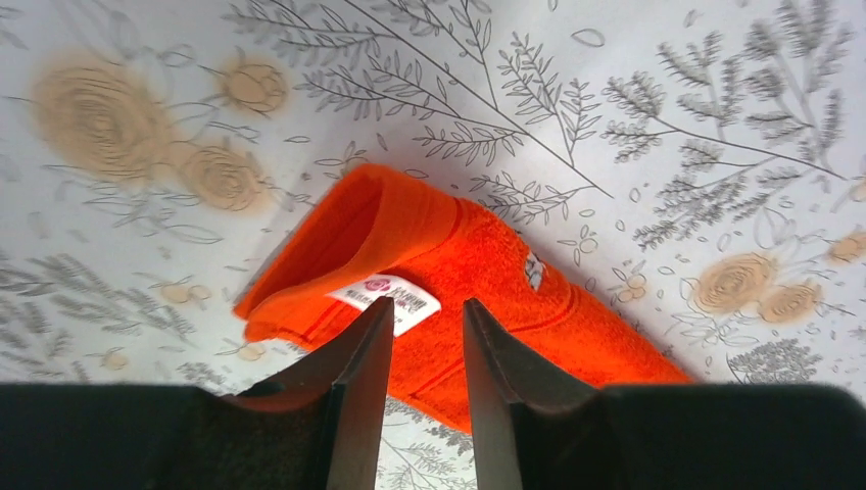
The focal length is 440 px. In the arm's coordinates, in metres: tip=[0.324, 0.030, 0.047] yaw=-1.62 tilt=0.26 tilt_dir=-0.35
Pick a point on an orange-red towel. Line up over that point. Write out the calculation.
Orange-red towel: pixel (389, 227)
Going straight down, the gripper lands at: (422, 253)
Offset right in the picture ≈ -0.012 m
Offset up in the picture ≈ 0.015 m
Picture right, in the arm's axes = (cos(yaw), sin(yaw)) = (cos(-1.62), sin(-1.62)) = (-0.049, -0.999)
Picture up, in the arm's axes = (-sin(yaw), cos(yaw)) = (0.999, -0.049)
Move = offset right * picture right + offset up * picture up = -0.012 * (-0.049, -0.999) + 0.015 * (0.999, -0.049) = (0.016, 0.011) m
New position = tip + move = (0.324, 0.030) + (0.016, 0.011) = (0.340, 0.041) m
Distance to move = sqrt(0.016^2 + 0.011^2) = 0.019 m
Lined up before the move (within 0.02 m)? 0.019 < 0.02, so yes
